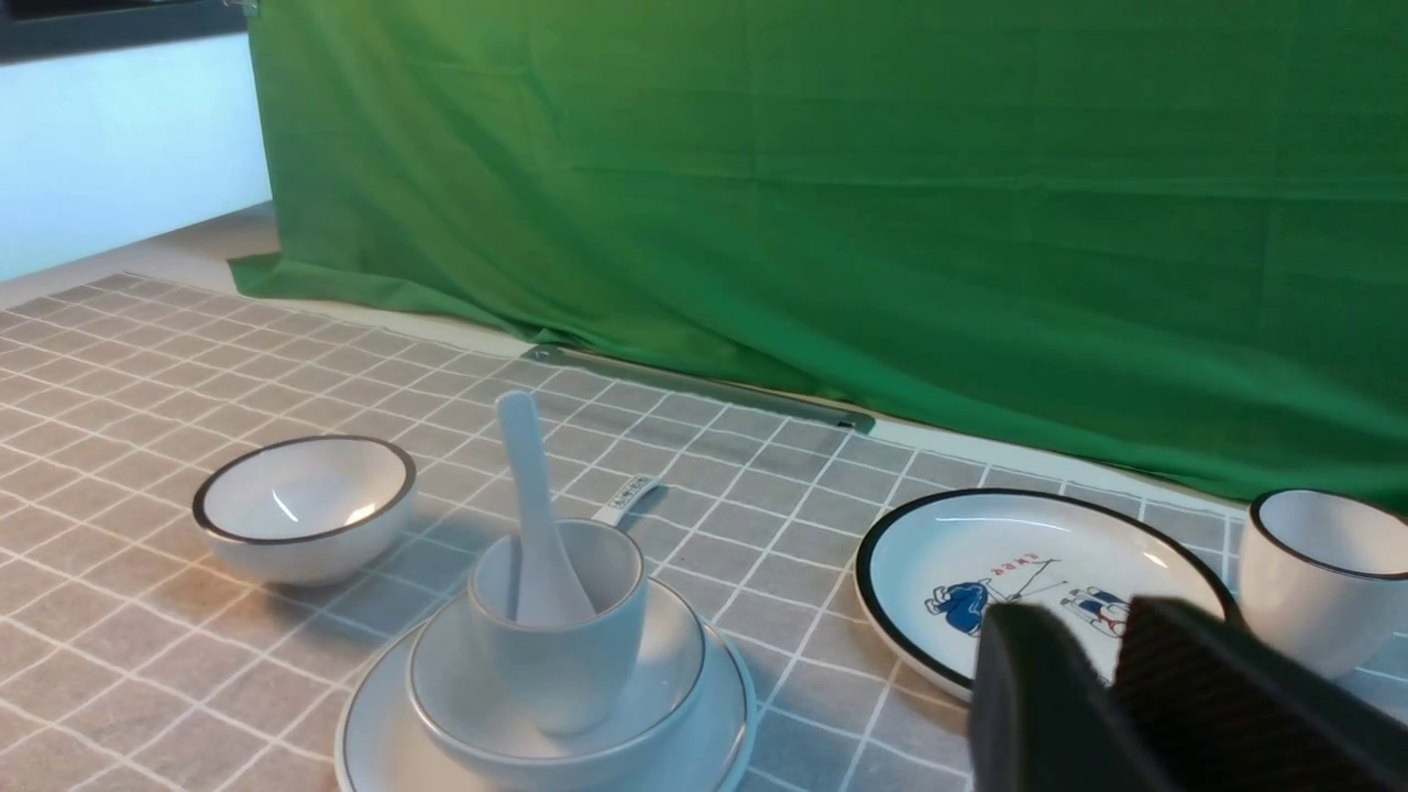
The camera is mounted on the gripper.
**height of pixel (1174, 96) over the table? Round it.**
Its height is 0.24 metres.

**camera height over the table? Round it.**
The camera is at 0.35 metres.

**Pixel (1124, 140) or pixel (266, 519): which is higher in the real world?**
Pixel (1124, 140) is higher.

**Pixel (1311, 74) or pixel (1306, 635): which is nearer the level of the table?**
It's pixel (1306, 635).

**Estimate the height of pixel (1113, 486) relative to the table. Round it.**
It's 0.00 metres up.

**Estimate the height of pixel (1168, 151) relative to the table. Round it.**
Its height is 0.20 metres.

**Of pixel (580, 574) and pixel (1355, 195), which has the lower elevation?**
It's pixel (580, 574).

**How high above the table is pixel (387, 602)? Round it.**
It's 0.00 metres up.

